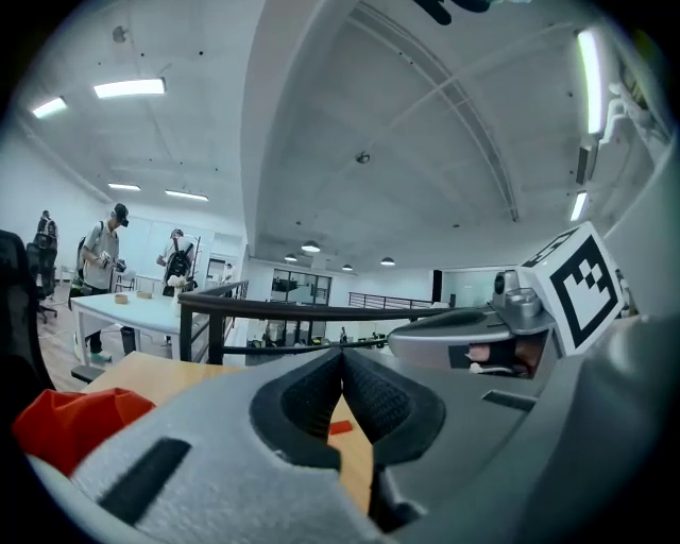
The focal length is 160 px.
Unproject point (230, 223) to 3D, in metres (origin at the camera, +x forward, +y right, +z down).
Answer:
(4.253, -3.374, -1.410)

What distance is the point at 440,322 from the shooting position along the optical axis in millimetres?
156

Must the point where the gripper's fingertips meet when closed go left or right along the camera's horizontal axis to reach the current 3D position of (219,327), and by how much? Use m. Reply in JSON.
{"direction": "left", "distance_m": 0.565}

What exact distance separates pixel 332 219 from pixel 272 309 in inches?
186.23

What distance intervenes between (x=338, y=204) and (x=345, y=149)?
1817 millimetres

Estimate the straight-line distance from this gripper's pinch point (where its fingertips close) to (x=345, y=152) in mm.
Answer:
3292

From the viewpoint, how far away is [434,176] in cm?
281.3

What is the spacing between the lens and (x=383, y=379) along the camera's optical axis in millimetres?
70

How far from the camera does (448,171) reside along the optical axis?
2.568m

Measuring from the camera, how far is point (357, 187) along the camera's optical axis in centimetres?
350.4

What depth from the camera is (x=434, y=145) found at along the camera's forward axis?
2083mm

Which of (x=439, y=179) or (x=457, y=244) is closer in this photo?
(x=439, y=179)

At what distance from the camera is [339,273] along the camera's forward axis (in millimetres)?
7554

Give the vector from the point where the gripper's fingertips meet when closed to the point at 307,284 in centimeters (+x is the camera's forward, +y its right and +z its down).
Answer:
(697.9, -148.0, 60.2)

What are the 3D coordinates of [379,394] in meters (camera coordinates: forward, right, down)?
(0.070, 0.021, 0.065)

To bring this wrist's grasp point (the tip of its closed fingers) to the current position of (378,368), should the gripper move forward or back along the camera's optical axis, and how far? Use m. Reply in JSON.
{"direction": "back", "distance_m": 0.032}

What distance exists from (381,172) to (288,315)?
10.940 ft

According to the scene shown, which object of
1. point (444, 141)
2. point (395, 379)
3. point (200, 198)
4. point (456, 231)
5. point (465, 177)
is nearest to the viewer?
point (395, 379)

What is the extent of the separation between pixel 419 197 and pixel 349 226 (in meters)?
2.554

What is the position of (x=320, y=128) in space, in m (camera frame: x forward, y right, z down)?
(2.075, -0.322, -2.281)

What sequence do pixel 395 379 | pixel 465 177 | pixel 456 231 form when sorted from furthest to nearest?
1. pixel 456 231
2. pixel 465 177
3. pixel 395 379

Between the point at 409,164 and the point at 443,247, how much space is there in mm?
3519

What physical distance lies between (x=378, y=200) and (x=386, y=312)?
3.560 meters

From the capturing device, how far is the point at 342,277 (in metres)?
7.580

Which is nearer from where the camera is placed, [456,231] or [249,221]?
[249,221]

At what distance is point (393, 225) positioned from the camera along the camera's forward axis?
5.086 meters
